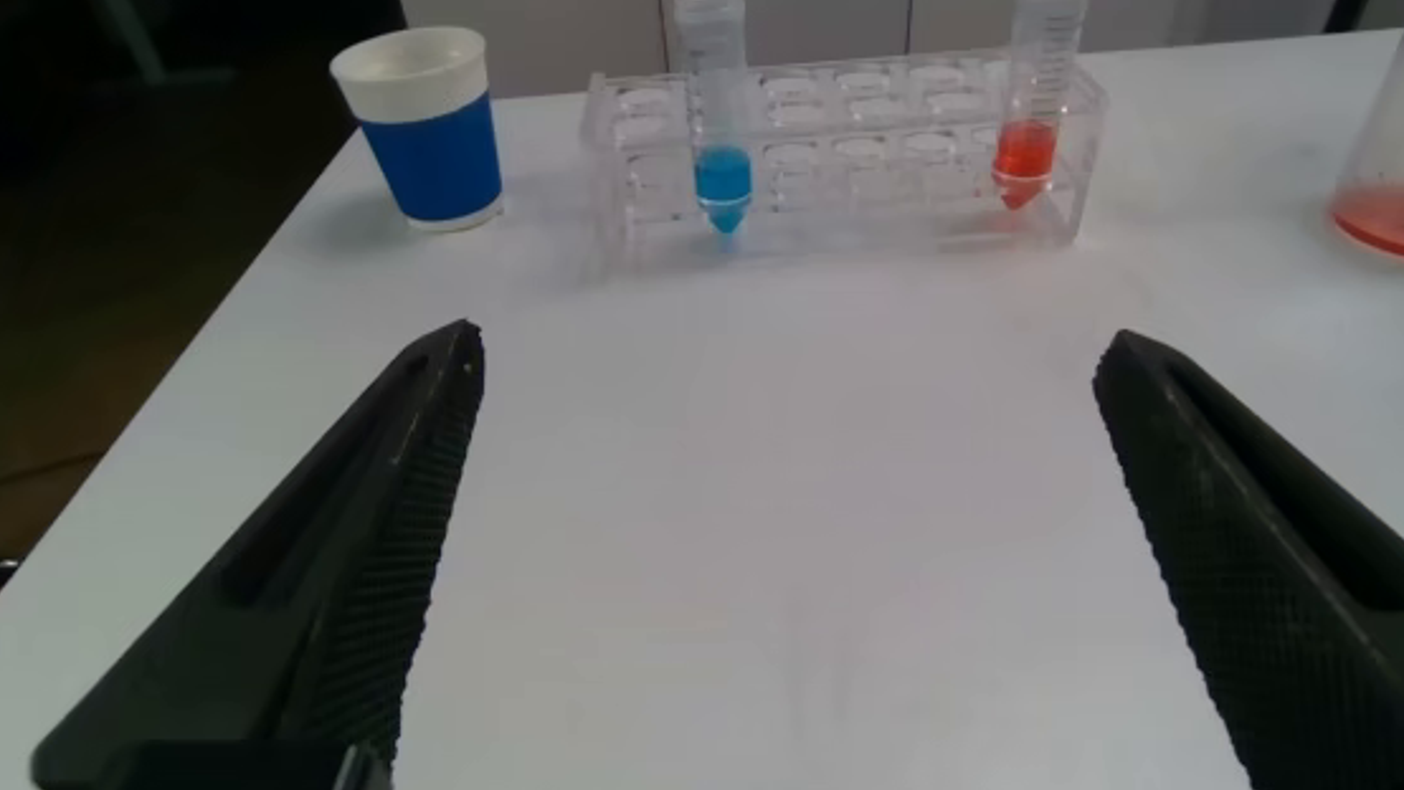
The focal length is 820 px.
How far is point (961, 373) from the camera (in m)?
0.340
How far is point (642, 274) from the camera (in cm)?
41.3
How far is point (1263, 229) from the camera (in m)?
0.404
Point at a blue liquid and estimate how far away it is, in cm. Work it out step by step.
Pixel: (718, 160)
Endpoints: (723, 145), (723, 231)
Size in pixels = 231 - 145 = 86 px
Real size ≈ 4.2 cm
Depth = focal length * real size / size in pixels = 820 * 4.2 / 86 = 40.0 cm
